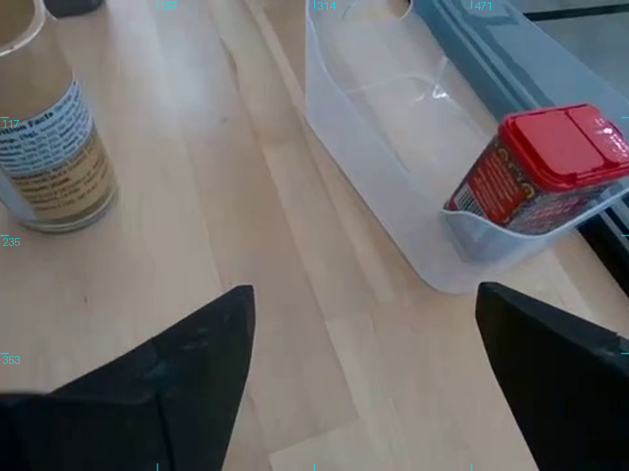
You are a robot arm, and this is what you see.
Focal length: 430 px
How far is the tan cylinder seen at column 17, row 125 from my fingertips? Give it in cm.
Approx. 16.1 centimeters
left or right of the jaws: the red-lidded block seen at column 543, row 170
Right
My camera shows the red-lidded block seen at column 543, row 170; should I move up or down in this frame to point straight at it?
Up
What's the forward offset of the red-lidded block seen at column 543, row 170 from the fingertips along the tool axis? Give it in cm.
Approx. 10.4 centimeters
